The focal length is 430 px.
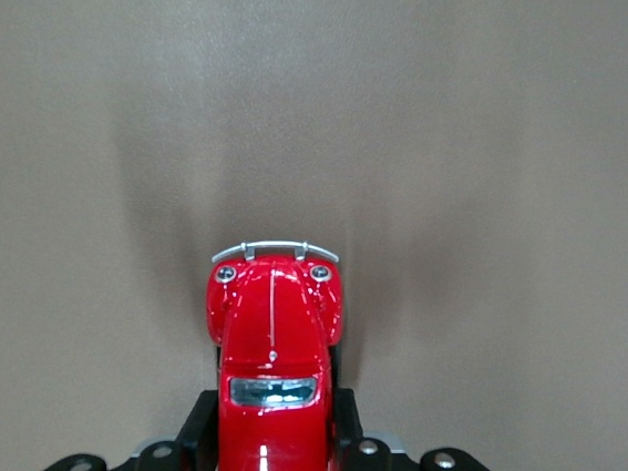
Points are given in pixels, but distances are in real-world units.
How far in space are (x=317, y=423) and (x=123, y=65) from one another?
0.132 m

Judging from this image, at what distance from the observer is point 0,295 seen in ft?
0.502

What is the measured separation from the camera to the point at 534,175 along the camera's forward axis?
0.504 ft

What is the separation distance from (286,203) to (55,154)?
81 mm

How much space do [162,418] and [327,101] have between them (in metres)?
0.133

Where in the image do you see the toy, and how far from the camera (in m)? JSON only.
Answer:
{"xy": [275, 358], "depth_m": 0.126}

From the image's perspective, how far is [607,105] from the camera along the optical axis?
0.151m

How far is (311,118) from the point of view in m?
0.148

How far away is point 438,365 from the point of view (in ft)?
0.535

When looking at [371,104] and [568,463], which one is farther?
[568,463]

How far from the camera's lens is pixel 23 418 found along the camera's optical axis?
160 mm

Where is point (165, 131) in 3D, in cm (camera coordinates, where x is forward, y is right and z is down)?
(14.7, -5.1, -3.6)

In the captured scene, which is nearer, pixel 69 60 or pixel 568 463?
pixel 69 60

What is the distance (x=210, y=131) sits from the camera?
14.8 centimetres

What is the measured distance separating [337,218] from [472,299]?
59mm

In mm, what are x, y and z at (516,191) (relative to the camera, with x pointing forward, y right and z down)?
(154, 72, -16)

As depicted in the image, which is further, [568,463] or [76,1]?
[568,463]

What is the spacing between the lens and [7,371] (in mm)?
157
